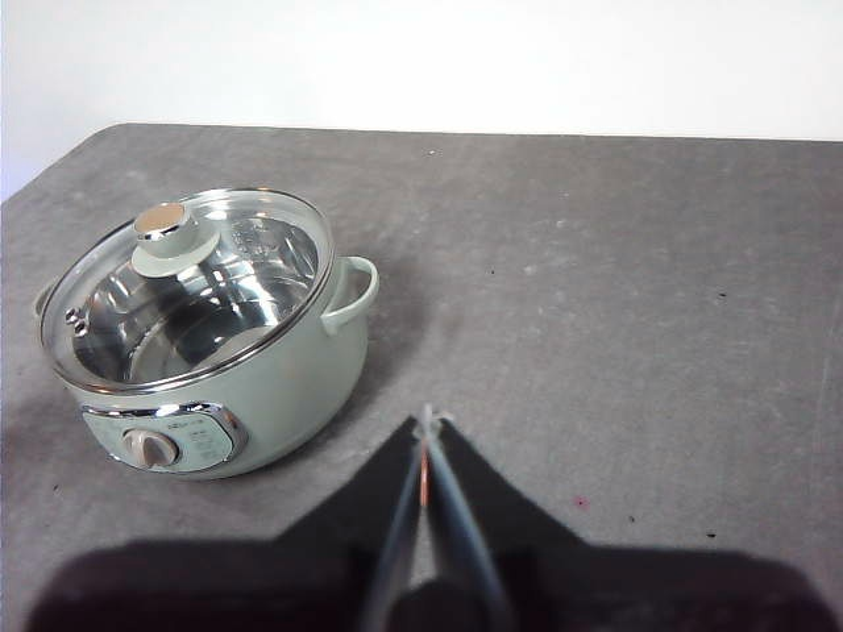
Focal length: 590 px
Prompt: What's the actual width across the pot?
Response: Just about 21.7 cm.

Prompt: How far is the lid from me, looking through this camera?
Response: 55.0 cm, roughly.

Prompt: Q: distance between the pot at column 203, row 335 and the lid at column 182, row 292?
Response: Estimated: 4.7 cm.

